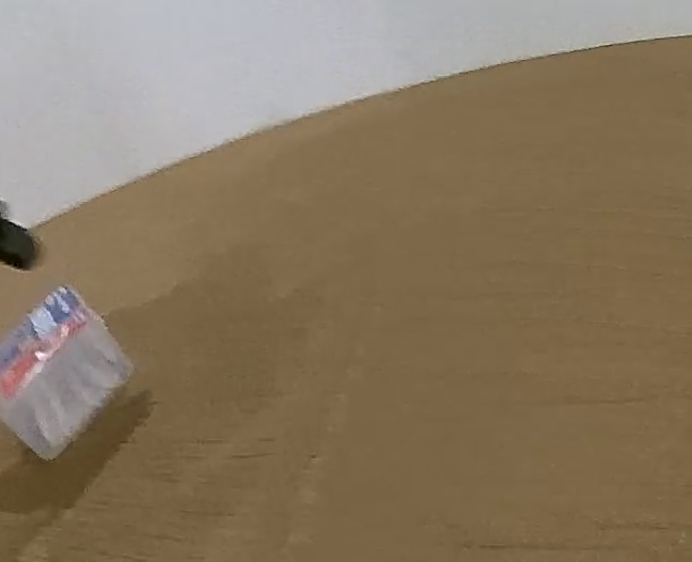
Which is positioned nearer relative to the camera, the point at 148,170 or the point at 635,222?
the point at 635,222

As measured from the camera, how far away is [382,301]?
22.5 cm

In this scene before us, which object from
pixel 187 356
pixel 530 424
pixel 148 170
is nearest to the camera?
pixel 530 424

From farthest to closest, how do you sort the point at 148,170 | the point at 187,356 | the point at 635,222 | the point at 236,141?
1. the point at 148,170
2. the point at 236,141
3. the point at 187,356
4. the point at 635,222

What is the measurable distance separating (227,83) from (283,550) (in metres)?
0.388

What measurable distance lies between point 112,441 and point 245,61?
0.309 m

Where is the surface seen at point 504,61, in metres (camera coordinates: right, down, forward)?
(0.090, -0.138, 0.384)

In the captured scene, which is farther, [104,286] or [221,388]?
[104,286]

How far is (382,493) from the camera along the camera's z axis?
0.530ft

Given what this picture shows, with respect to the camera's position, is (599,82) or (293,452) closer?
(293,452)

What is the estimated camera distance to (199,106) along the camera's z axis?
0.497 metres

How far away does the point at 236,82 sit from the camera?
47.1cm

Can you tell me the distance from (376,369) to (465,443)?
46 millimetres

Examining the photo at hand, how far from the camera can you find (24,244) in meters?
0.214

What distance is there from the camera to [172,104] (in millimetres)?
505

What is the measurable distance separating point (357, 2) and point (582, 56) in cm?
14.6

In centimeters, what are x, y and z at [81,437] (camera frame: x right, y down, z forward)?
(-11.1, 5.7, 24.9)

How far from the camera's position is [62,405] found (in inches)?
9.70

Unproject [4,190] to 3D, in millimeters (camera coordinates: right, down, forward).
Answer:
(-386, -114, 658)

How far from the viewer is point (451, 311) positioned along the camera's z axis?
206 mm

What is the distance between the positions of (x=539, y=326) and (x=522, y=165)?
0.328ft

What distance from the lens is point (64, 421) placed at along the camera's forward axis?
247mm

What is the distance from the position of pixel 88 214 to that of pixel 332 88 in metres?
0.219
